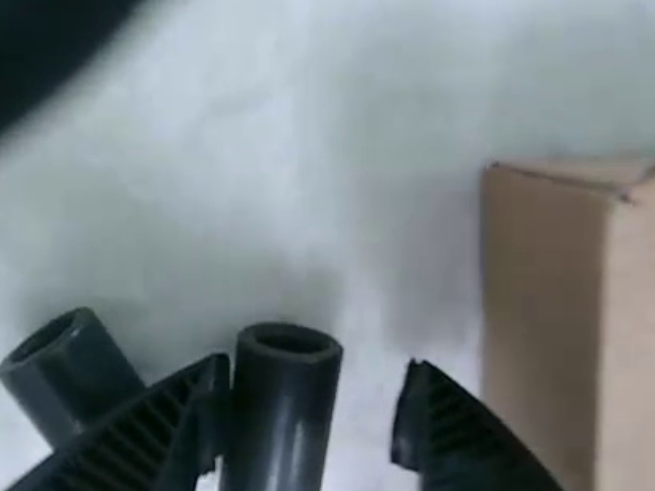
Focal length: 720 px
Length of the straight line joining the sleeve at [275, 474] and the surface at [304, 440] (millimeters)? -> about 8 millimetres
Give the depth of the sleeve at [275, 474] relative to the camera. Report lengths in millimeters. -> about 121 millimetres
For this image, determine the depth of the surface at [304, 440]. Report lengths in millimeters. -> about 121 millimetres
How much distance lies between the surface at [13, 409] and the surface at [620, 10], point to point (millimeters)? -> about 126 millimetres
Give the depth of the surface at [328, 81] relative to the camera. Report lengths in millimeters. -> about 121 millimetres
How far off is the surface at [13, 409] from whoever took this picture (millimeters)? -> about 127 millimetres
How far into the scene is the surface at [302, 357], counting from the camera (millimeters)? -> about 117 millimetres
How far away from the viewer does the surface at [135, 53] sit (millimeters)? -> about 113 millimetres
